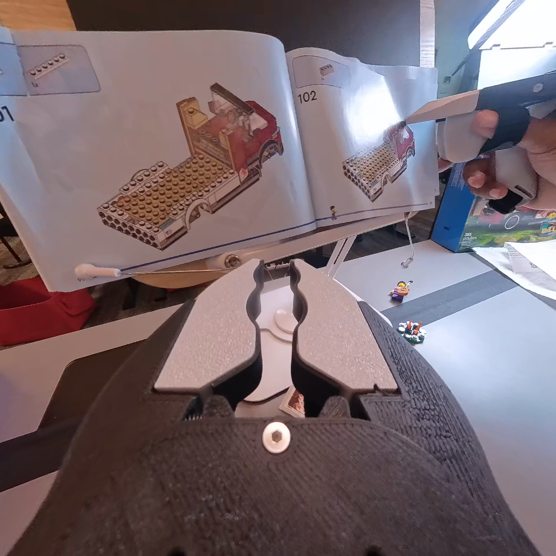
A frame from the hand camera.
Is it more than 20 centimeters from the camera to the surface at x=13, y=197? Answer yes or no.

no

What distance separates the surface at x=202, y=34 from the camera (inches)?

Approximately 5.3 inches.

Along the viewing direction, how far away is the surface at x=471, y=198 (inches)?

The depth is 16.9 inches.

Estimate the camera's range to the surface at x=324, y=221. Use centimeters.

It's 20.1 centimeters away.

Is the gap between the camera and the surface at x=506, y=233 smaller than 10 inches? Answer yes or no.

no

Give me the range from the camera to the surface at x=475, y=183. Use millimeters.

Approximately 245 millimeters.

